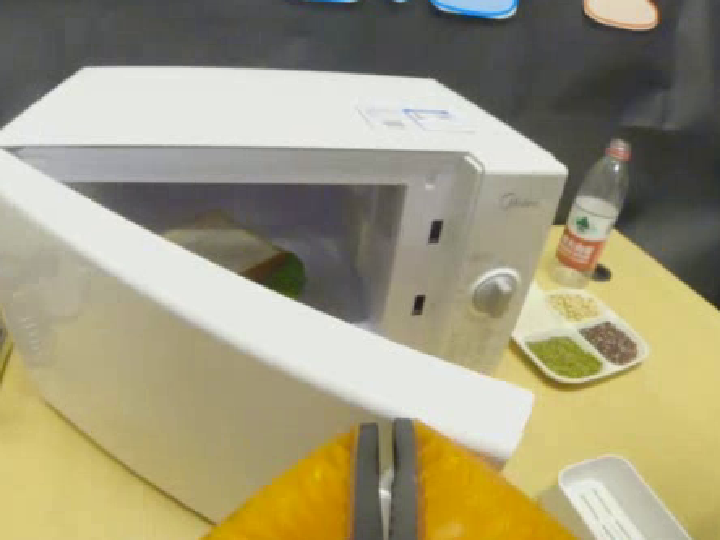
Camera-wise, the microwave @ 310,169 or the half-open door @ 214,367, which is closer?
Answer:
The half-open door.
